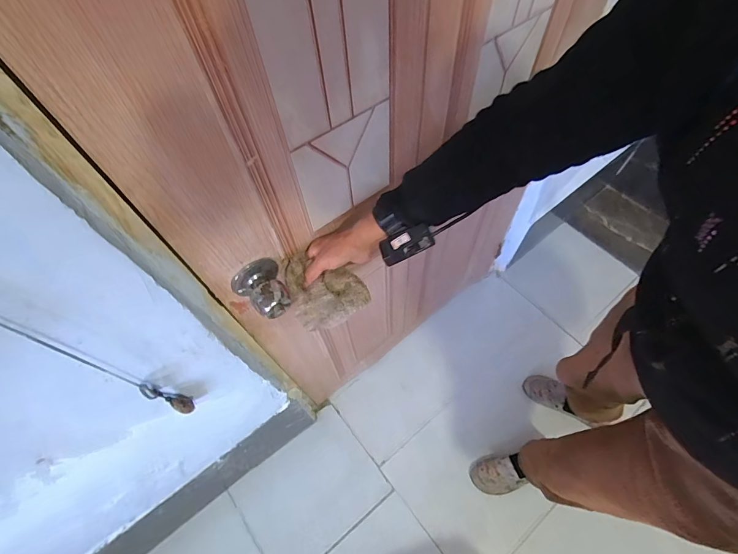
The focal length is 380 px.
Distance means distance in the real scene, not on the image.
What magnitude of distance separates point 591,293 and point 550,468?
869 millimetres

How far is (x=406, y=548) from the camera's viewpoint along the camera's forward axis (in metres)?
1.079

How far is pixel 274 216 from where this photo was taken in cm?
51.3

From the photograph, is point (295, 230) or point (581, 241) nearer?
point (295, 230)

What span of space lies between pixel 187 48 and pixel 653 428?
0.677 meters

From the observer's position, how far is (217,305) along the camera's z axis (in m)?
0.562

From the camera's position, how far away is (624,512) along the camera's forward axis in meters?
0.599

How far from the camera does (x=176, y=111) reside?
0.339 metres

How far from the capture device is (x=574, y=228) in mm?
1483

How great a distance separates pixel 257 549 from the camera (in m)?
1.085

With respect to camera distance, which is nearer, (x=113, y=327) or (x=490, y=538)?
(x=113, y=327)

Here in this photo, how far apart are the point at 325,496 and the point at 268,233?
94.2cm

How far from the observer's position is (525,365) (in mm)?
1319

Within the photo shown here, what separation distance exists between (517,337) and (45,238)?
1347 millimetres

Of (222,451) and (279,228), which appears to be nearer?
(279,228)

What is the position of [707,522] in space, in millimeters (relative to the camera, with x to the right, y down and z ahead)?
(406, 294, 456)

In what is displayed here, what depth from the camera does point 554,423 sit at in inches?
44.70

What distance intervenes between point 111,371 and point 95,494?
345 millimetres

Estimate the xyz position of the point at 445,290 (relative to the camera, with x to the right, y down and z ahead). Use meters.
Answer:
(0.258, 0.046, 1.275)

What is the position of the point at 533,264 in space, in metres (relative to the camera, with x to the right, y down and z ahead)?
(0.634, -0.048, 1.466)

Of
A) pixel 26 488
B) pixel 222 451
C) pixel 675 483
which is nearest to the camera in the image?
pixel 675 483

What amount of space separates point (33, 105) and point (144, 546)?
1238 millimetres

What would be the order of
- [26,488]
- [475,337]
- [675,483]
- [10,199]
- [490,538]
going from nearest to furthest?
[10,199]
[675,483]
[26,488]
[490,538]
[475,337]
